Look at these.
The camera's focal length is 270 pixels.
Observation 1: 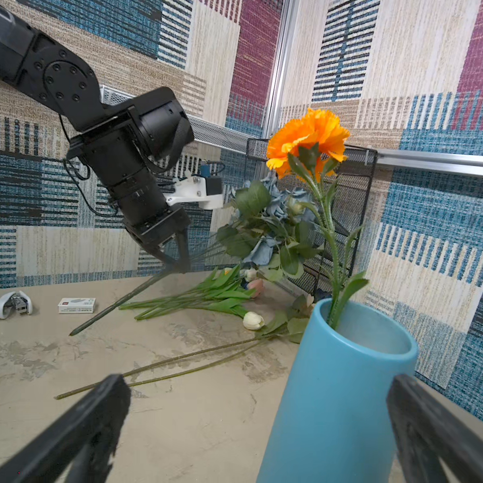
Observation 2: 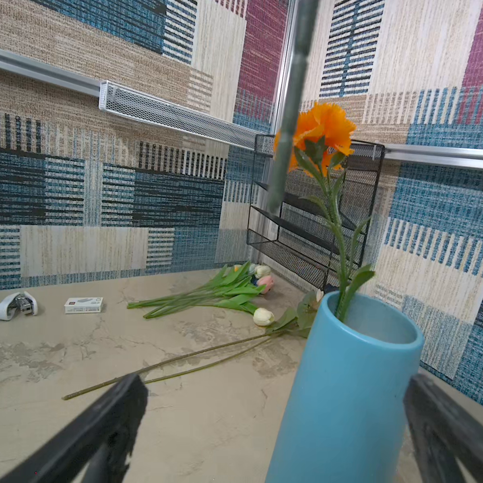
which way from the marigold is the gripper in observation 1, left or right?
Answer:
left
